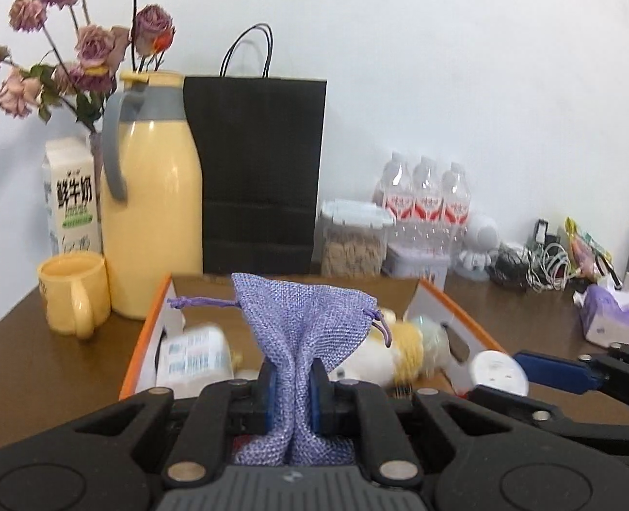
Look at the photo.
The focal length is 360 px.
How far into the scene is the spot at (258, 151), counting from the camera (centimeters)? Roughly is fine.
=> 54 cm
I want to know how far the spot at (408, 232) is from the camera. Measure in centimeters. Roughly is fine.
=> 67 cm
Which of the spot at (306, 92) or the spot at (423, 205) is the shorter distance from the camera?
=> the spot at (306, 92)
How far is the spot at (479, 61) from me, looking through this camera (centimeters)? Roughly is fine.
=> 63 cm
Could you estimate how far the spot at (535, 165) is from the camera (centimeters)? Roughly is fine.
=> 72 cm
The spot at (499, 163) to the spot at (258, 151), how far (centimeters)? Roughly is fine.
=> 52 cm
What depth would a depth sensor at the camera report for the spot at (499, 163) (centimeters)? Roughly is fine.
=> 71 cm
